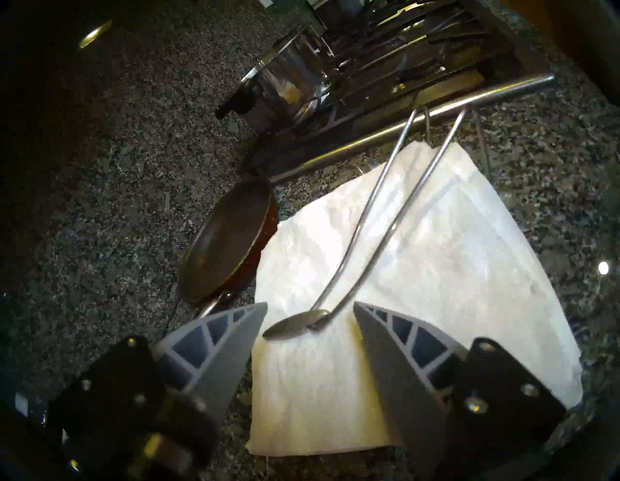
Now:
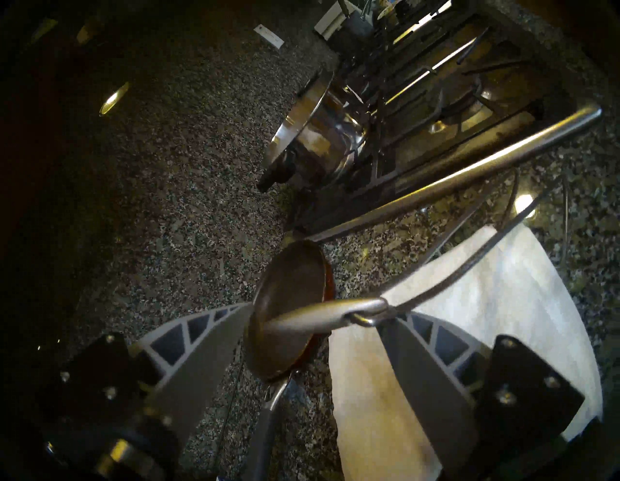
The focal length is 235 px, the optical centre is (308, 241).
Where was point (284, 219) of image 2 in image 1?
[240, 165]
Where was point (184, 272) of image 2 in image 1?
[127, 198]
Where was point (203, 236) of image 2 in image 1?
[152, 166]
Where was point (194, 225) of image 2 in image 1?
[145, 152]
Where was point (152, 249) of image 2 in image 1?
[98, 169]
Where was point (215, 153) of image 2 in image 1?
[180, 87]
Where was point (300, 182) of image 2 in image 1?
[261, 121]
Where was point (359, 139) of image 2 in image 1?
[323, 88]
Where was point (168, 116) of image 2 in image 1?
[142, 45]
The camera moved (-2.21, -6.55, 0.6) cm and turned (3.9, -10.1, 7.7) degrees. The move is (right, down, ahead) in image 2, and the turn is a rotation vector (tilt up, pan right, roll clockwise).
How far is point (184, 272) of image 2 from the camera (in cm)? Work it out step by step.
In image 1: (127, 198)
Lens distortion: too large to triangulate
Estimated depth ≈ 41.3 cm
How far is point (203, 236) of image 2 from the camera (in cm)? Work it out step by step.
In image 1: (152, 166)
Lens distortion: too large to triangulate
Estimated depth ≈ 44.9 cm
